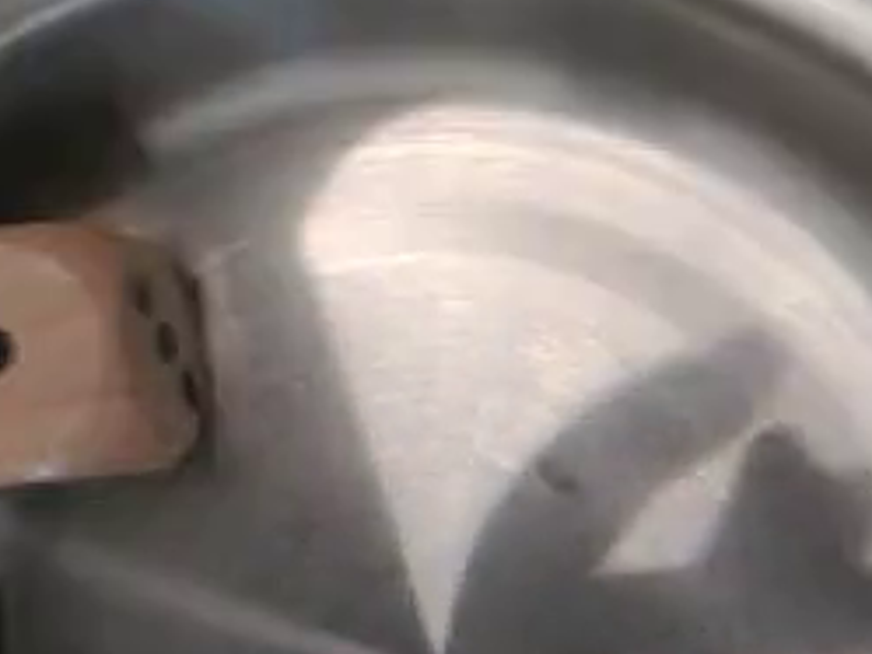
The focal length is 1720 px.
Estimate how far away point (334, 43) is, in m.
0.210
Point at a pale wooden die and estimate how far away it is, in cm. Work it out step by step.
Pixel: (40, 344)
Edge pixels: (25, 224), (53, 481)
Size in the image = √((53 - 25)² + (481 - 224)²) = 259 px
True size ≈ 2.9 cm
Distance = focal length · true size / size in the image = 1720 · 2.9 / 259 = 19.3 cm
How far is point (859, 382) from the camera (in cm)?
20.8
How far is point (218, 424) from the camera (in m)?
0.218
